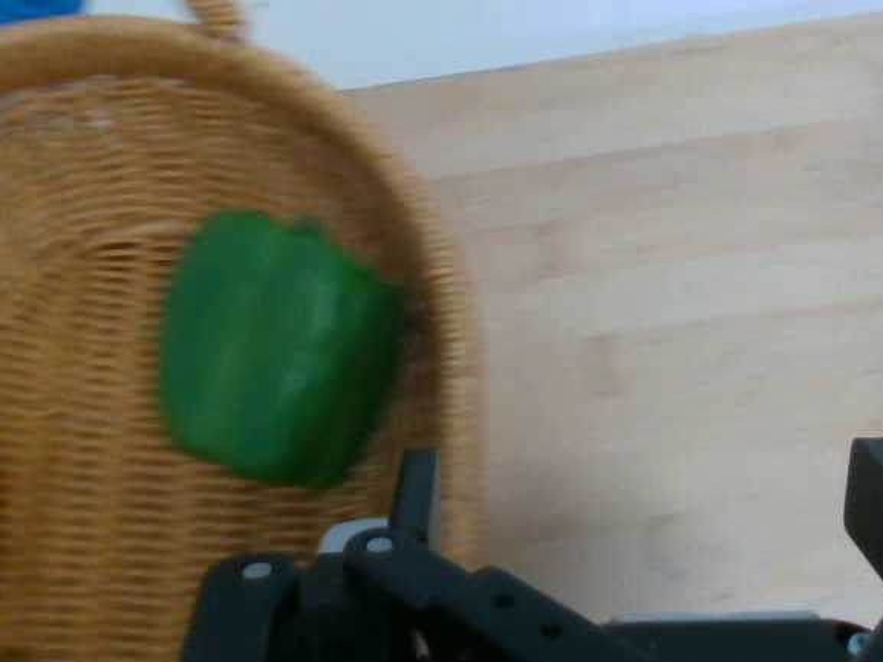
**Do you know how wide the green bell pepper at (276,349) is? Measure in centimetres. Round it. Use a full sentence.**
To fit around the green bell pepper at (276,349), the fingers should spread 8 centimetres.

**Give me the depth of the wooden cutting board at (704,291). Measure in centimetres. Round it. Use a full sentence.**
The camera sees the wooden cutting board at (704,291) at a depth of 33 centimetres.

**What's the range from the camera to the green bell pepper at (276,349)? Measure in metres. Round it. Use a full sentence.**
In camera coordinates, the green bell pepper at (276,349) has a depth of 0.27 metres.

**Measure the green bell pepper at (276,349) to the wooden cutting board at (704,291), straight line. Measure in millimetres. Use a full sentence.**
The real-world distance between the green bell pepper at (276,349) and the wooden cutting board at (704,291) is approximately 155 millimetres.

